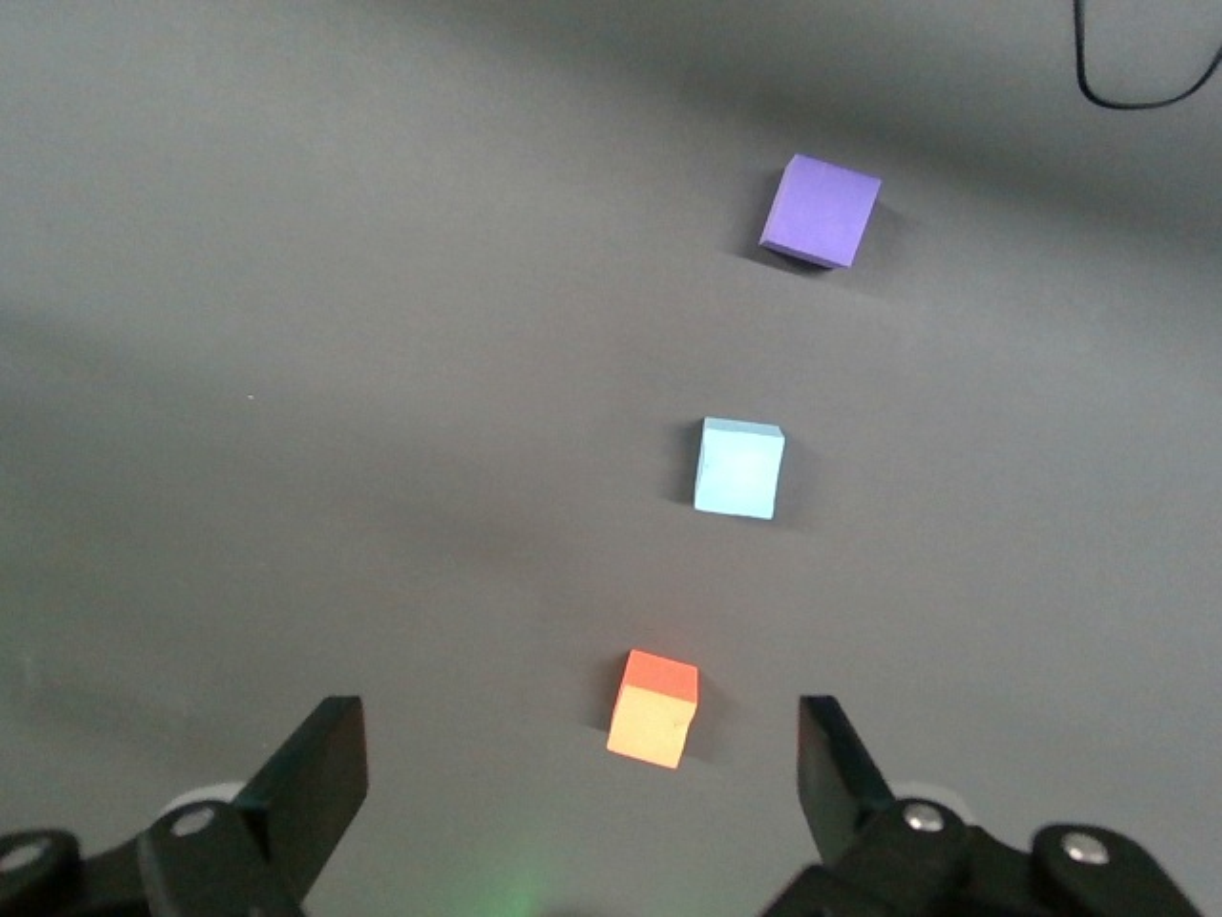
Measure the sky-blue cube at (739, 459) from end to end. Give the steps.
Real size ≈ 7.0 cm
Edges: (732, 515), (745, 422)
Size in the image = sqrt((745 - 732)^2 + (515 - 422)^2) = 94 px
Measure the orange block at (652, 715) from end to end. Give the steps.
Real size ≈ 8.4 cm
Edges: (640, 759), (669, 660)
Size in the image = sqrt((669 - 640)^2 + (759 - 660)^2) = 103 px
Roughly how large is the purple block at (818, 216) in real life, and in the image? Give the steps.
Real size ≈ 6.4 cm
Edges: (805, 258), (835, 166)
Size in the image = sqrt((835 - 805)^2 + (258 - 166)^2) = 97 px
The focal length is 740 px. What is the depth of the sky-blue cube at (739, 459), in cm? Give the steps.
Distance from the camera = focal length * real size / size in the image = 740 * 7.0 / 94 = 55.1 cm
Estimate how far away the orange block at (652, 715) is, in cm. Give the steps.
Distance from the camera = focal length * real size / size in the image = 740 * 8.4 / 103 = 60.3 cm
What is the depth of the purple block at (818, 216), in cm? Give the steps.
Distance from the camera = focal length * real size / size in the image = 740 * 6.4 / 97 = 48.8 cm
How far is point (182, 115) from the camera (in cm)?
59.5
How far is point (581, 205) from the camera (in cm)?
57.8
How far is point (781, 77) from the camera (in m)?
0.543
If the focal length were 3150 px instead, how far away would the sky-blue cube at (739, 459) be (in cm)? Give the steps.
Distance from the camera = focal length * real size / size in the image = 3150 * 7.0 / 94 = 234.6 cm
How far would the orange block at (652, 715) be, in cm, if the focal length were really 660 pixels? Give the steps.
Distance from the camera = focal length * real size / size in the image = 660 * 8.4 / 103 = 53.8 cm
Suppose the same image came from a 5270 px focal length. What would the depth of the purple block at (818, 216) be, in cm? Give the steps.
Distance from the camera = focal length * real size / size in the image = 5270 * 6.4 / 97 = 347.7 cm
